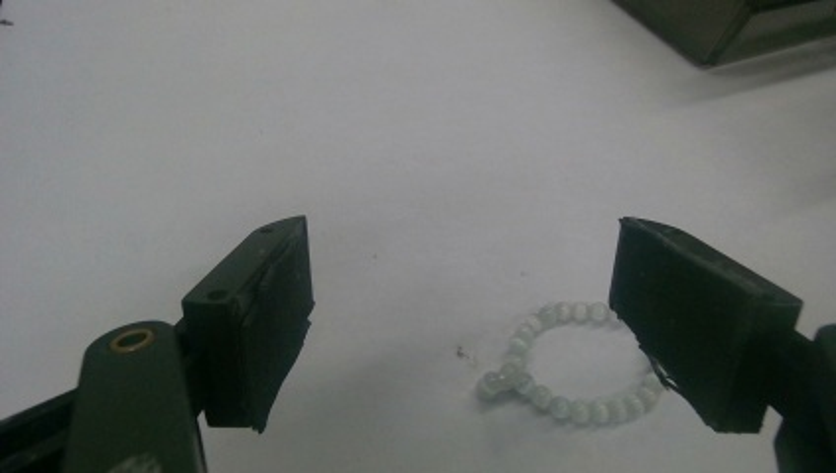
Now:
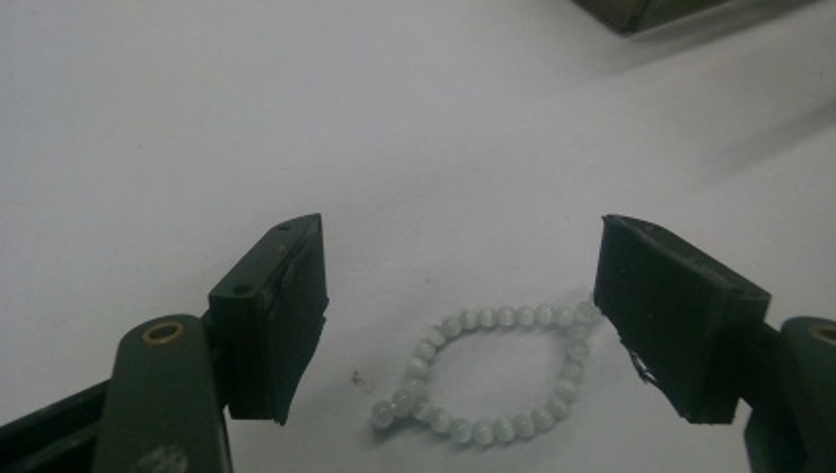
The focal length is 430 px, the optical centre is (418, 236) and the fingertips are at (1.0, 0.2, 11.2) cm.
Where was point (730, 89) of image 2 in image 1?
[808, 126]
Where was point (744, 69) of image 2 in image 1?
[823, 108]
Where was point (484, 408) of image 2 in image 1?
[578, 391]
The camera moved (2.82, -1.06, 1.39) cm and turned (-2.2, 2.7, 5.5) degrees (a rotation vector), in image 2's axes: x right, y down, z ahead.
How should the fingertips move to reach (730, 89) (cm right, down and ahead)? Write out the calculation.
Same point in image 1: (808, 126)
Lens distortion: small
Without the rotation = (808, 126) rotated by (2.2, -2.7, -5.5) degrees = (764, 78)
Parallax in x = 764 - 730 = 34 px
Pixels from centre = 764 - 418 = 346 px
Depth = (focal length * move right - pixels from centre * move ahead) / parallax = (430 * 2.82 - 346 * 1.39) / 34 = (1212.6 - 480.94) / 34 = 731.66 / 34 = 21.5 cm
Right of the camera ~ 15.8 cm
Down from the camera ~ -7.4 cm
From the fingertips = (right, down, depth) - fingertips = (15.8, -7.4, 21.5) - (1.0, 0.2, 11.2) = (14.8, -7.6, 10.3) cm
Between the fingers? no
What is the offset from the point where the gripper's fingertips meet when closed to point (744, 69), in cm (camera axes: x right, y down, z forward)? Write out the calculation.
Same point in image 1: (823, 108)
Lens distortion: small
Without the rotation = (823, 108) rotated by (2.2, -2.7, -5.5) degrees = (777, 59)
Parallax in x = 777 - 744 = 33 px
Pixels from centre = 777 - 418 = 359 px
Depth = (focal length * move right - pixels from centre * move ahead) / parallax = (430 * 2.82 - 359 * 1.39) / 33 = (1212.6 - 499.01) / 33 = 713.59 / 33 = 21.6 cm
Right of the camera ~ 16.6 cm
Down from the camera ~ -8.5 cm
From the fingertips = (right, down, depth) - fingertips = (16.6, -8.5, 21.6) - (1.0, 0.2, 11.2) = (15.6, -8.7, 10.4) cm
Between the fingers? no
